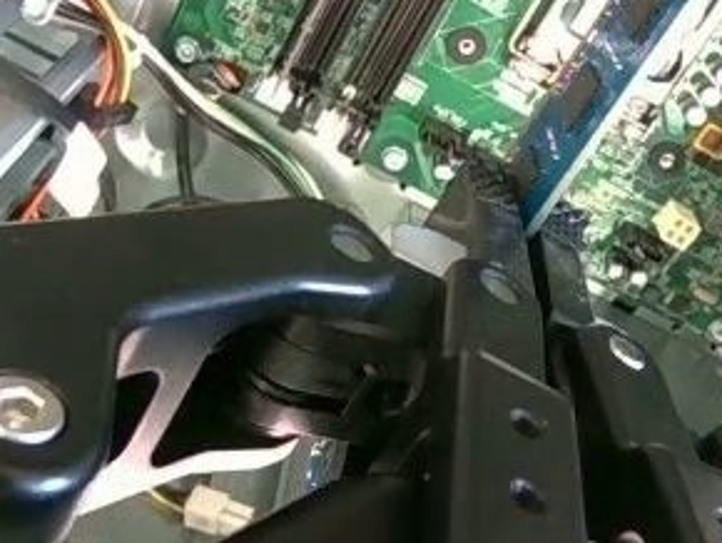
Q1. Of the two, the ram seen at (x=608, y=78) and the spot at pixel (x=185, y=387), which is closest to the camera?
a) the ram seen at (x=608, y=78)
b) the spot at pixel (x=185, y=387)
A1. b

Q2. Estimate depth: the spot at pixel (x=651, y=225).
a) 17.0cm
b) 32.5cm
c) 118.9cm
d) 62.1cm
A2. b

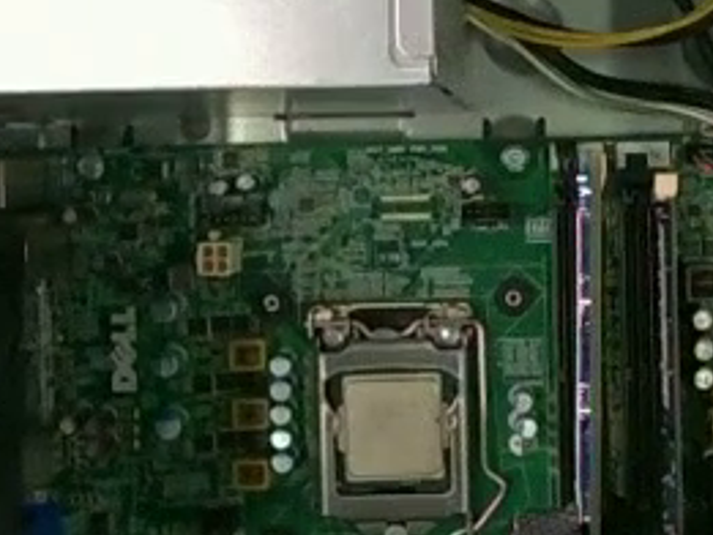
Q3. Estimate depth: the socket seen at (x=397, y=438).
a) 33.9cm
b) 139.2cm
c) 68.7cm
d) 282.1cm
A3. a

